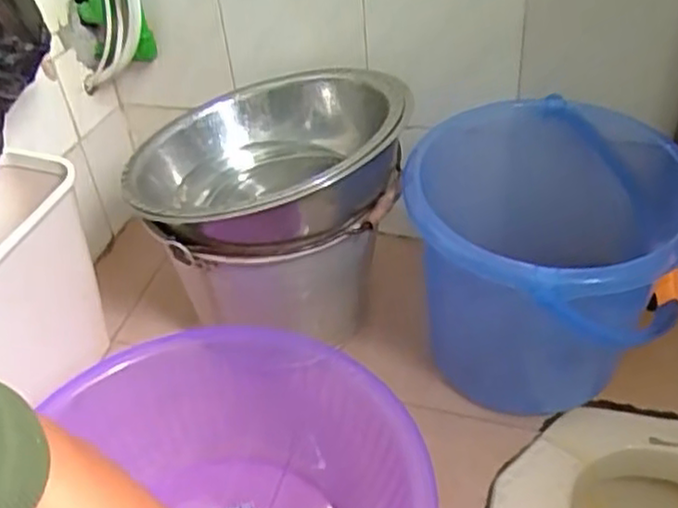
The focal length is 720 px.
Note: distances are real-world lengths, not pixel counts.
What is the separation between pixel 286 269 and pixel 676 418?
0.508 metres

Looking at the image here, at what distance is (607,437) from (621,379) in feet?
0.288

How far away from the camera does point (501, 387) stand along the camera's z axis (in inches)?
35.14

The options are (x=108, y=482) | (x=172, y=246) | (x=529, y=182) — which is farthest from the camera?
(x=529, y=182)

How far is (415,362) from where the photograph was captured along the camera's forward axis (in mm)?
945

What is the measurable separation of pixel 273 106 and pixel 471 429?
19.18 inches

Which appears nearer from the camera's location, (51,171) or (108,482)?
(108,482)

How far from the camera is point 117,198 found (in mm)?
1122

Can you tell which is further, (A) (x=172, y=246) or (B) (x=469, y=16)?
(B) (x=469, y=16)

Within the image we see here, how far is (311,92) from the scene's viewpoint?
3.108 feet

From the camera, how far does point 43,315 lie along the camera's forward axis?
0.809 metres

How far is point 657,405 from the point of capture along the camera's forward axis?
2.880 ft

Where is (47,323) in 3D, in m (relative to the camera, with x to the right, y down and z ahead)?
(-0.330, 0.079, 0.817)

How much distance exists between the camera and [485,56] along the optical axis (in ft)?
2.880

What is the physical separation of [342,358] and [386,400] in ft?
0.229

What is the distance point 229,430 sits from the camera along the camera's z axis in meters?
0.826

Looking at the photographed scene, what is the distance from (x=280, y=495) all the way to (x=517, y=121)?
0.530 m

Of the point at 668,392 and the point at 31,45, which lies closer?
the point at 31,45

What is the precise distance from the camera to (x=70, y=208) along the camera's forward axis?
2.698 feet

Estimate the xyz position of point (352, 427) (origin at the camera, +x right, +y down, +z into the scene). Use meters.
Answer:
(0.015, 0.191, 0.784)

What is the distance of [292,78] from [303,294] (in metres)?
0.310

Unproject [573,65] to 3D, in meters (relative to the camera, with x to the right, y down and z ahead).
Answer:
(0.306, -0.246, 0.925)

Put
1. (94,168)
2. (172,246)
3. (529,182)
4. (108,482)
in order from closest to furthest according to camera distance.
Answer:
(108,482), (172,246), (529,182), (94,168)
